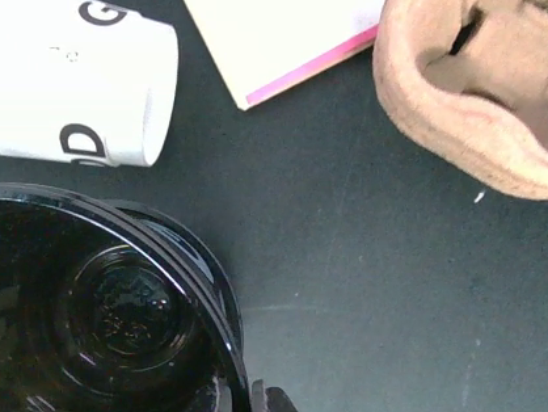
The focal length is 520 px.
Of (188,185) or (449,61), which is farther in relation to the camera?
(188,185)

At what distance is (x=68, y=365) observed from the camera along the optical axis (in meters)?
0.152

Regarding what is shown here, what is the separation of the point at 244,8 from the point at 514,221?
0.524ft

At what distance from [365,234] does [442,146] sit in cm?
6.9

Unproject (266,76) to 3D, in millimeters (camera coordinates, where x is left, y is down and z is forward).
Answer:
(4, -61, 248)

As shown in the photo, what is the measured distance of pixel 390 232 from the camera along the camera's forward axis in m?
0.247

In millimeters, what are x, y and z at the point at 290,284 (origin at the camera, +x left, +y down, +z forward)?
(-8, 38, 249)

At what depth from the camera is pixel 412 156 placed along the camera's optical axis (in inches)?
9.79

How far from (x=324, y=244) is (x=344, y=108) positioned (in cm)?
6.6

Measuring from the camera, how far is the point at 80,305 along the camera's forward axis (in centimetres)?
16.0

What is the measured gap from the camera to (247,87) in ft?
0.817

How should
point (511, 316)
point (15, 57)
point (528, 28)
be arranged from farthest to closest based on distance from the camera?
1. point (511, 316)
2. point (528, 28)
3. point (15, 57)

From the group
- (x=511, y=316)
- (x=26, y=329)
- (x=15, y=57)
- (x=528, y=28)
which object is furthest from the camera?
(x=511, y=316)

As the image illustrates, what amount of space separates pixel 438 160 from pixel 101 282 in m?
0.164

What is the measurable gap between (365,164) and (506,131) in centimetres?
8.3

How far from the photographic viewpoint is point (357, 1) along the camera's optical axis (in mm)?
242

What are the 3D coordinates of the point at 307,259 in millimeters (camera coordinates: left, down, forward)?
(-16, 26, 249)

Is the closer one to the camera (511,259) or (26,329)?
(26,329)

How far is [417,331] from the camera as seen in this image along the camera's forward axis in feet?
0.800

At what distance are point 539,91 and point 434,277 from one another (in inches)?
3.56

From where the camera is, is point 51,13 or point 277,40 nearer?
point 51,13

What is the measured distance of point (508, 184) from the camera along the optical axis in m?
0.189

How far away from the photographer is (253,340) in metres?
0.248
